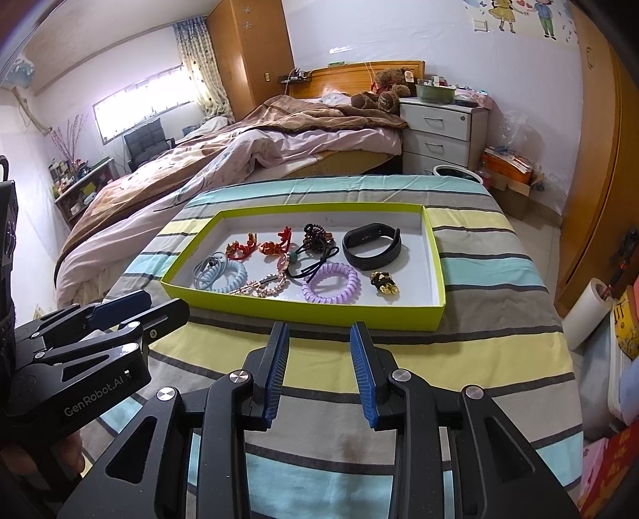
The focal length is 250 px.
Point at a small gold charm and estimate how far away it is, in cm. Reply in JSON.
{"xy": [382, 282], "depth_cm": 21.4}
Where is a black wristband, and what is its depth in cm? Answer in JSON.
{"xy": [358, 236], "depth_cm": 26.4}
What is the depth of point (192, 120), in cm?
223.7
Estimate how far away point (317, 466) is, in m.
0.121
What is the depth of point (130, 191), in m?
0.949
